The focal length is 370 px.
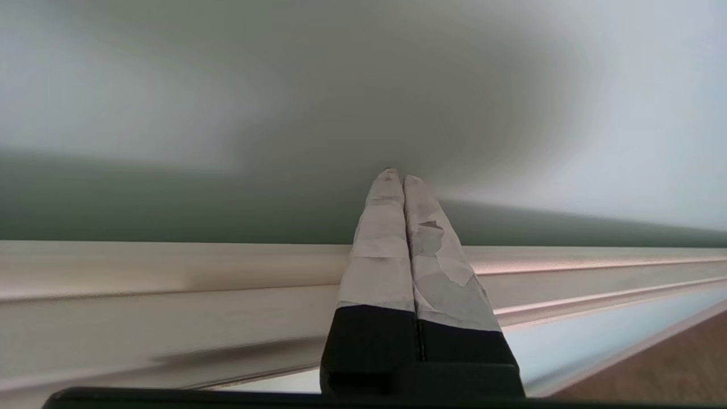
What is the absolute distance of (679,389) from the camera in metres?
0.613

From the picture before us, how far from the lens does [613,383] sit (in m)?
0.687

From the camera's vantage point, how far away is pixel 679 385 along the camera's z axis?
61.4cm
